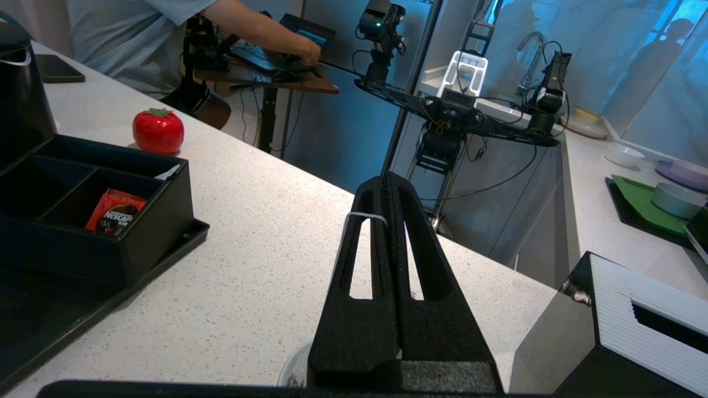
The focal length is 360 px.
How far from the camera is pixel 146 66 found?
1.111 m

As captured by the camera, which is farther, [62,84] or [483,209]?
[483,209]

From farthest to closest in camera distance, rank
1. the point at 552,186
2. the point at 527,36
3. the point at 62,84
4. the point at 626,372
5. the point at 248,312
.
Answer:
the point at 527,36, the point at 552,186, the point at 62,84, the point at 248,312, the point at 626,372

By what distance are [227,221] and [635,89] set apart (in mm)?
1652

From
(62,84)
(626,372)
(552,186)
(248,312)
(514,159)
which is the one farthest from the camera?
(514,159)

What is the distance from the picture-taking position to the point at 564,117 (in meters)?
1.518

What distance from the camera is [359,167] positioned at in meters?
1.816

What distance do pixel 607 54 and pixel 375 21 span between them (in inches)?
48.11

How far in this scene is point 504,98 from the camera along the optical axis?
5.993 feet

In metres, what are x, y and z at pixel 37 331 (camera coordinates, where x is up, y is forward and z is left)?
(-0.109, 0.295, 0.267)

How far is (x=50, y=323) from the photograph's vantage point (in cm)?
30.5

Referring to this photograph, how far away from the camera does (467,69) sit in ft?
4.309

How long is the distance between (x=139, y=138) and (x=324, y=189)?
0.992 feet

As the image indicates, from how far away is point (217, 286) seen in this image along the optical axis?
0.377 metres

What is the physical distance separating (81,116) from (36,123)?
0.940ft

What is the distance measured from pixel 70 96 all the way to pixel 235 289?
63.0 cm

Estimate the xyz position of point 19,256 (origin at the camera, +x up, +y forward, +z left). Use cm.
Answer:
(-5.0, 32.0, 30.7)

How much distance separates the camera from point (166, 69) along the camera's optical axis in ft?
3.836

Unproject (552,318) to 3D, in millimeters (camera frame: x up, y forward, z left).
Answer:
(-111, 336, -184)

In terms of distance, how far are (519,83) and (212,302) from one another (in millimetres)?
1855

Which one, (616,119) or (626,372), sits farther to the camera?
(616,119)

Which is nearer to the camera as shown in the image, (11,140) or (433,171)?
(11,140)

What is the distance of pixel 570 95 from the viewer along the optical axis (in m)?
1.739
